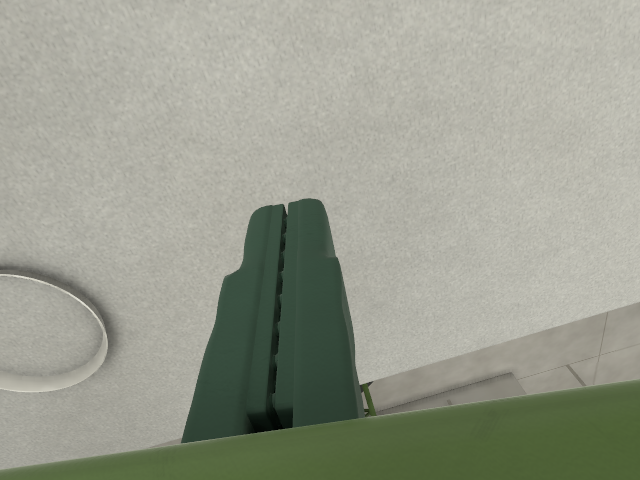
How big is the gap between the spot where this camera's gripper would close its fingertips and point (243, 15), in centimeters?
26.7

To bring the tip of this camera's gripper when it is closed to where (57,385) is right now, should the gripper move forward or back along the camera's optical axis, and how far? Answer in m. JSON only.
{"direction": "forward", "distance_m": 0.363}

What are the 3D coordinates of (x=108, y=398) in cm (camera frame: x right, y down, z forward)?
(-28.4, 21.3, 55.1)

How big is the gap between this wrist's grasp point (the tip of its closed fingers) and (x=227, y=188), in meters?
0.29

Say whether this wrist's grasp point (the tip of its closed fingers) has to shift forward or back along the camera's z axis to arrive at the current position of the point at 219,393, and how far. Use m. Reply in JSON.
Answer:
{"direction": "back", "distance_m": 0.077}

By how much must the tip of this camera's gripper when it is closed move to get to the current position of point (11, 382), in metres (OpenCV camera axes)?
(-0.366, 0.186, 0.354)

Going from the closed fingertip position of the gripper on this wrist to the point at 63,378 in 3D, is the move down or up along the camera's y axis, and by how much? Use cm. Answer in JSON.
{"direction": "down", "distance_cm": 18.6}

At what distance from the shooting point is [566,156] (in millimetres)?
459

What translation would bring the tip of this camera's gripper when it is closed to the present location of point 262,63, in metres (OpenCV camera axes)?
(-0.042, -0.143, 0.217)

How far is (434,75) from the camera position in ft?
1.28

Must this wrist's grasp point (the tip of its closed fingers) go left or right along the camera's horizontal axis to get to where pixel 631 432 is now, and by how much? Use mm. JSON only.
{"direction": "right", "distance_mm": 39}

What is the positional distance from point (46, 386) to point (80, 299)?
0.503 ft

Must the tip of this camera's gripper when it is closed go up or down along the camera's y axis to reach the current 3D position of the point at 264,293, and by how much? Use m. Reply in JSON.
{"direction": "down", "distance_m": 0.024}

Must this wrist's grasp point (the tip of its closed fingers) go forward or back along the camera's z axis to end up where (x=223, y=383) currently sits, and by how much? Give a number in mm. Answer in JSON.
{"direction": "back", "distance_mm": 75}

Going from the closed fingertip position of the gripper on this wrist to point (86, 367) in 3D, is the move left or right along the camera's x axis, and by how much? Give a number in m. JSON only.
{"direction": "left", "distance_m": 0.281}

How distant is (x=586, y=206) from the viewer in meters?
0.50

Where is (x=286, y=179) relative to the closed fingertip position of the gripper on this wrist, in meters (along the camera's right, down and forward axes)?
(-0.026, -0.050, 0.278)

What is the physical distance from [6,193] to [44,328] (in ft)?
0.56

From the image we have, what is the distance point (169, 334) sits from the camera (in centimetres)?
50.9
